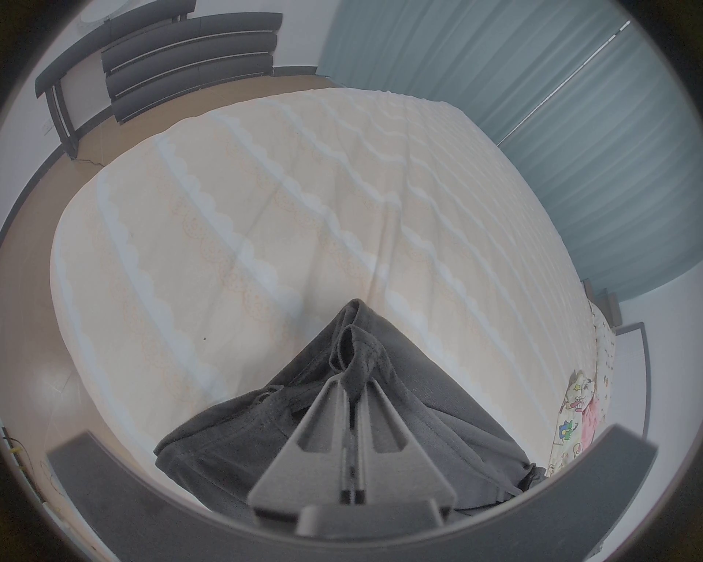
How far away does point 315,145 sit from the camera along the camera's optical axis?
197 millimetres

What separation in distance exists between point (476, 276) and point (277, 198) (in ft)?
0.814

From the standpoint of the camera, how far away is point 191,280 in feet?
0.358

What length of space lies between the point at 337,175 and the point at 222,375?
21.0cm

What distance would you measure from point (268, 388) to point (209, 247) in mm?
108

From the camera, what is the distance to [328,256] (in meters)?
0.155

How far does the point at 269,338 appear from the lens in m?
0.119

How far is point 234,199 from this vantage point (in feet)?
0.462

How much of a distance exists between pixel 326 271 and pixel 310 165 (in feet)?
0.407

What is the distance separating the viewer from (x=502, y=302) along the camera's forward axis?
0.749 feet

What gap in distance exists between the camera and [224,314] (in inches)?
4.42

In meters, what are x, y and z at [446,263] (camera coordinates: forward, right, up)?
(0.204, 0.110, 0.020)

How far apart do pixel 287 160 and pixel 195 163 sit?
0.094 meters

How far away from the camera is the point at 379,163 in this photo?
22.3 cm

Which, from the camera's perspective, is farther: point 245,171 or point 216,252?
point 245,171

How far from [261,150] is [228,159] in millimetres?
37

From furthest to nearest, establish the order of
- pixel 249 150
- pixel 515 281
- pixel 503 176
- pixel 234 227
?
pixel 503 176
pixel 515 281
pixel 249 150
pixel 234 227

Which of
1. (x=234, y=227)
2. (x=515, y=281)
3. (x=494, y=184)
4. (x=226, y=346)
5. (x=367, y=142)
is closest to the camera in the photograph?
(x=226, y=346)

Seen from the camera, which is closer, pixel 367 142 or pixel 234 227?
pixel 234 227

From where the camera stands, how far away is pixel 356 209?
0.603ft

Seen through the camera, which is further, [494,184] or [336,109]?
[494,184]

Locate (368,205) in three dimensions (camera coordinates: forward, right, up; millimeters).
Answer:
(192, 19, 80)

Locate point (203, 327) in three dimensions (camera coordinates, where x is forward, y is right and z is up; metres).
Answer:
(0.104, -0.096, -0.030)
